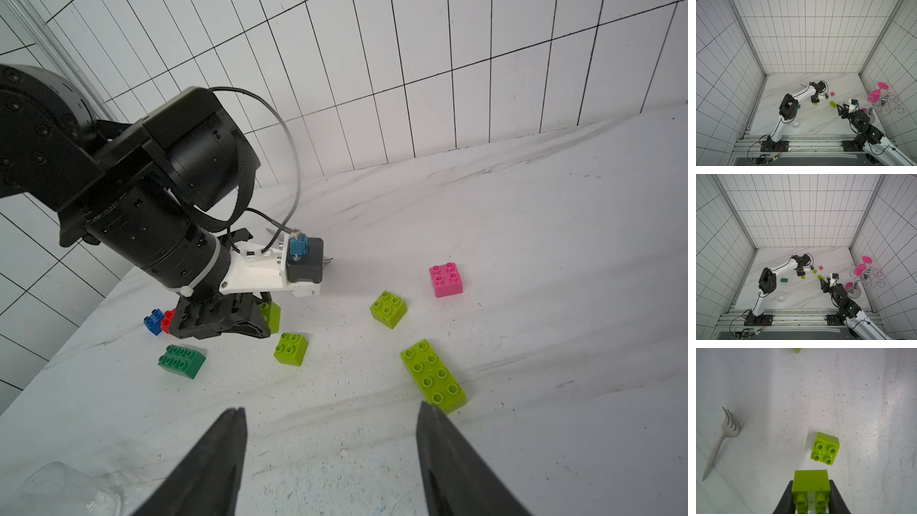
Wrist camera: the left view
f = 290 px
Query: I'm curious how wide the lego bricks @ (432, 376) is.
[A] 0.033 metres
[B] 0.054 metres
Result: A
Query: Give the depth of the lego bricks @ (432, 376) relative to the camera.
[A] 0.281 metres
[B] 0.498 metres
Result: A
